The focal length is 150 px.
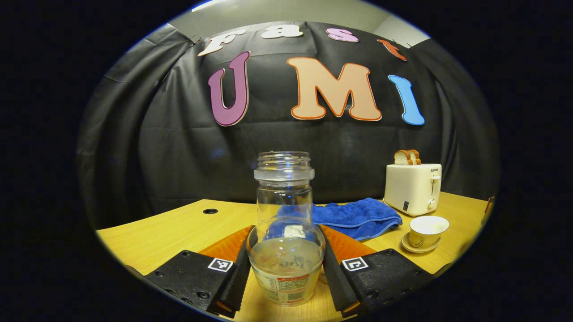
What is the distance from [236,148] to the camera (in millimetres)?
519

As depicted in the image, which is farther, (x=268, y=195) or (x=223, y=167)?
(x=223, y=167)

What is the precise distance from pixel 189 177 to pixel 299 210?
63.3 centimetres

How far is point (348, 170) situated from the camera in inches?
19.20

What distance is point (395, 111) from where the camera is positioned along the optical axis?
17.15 inches

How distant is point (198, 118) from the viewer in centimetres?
52.8

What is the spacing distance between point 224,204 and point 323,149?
17.06 inches

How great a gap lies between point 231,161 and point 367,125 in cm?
55.2

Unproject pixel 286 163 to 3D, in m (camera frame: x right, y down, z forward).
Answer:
(0.000, 0.000, 0.088)

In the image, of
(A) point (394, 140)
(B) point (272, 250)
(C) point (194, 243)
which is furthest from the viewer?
(A) point (394, 140)

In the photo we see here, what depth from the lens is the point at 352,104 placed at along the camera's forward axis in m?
0.467

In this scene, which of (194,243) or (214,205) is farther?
(214,205)

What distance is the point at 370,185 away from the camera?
18.98 inches

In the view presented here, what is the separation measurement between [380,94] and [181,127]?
927 millimetres

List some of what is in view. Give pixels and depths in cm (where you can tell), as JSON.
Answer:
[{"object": "blue cloth", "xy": [358, 217], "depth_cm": 27.7}, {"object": "clear water bottle", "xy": [284, 197]}, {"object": "white toaster", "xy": [412, 188]}, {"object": "cup", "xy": [427, 229]}]

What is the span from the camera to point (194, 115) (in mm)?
528

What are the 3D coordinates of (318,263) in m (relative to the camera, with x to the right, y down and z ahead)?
(0.023, 0.082, 0.077)

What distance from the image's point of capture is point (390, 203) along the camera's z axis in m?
0.384
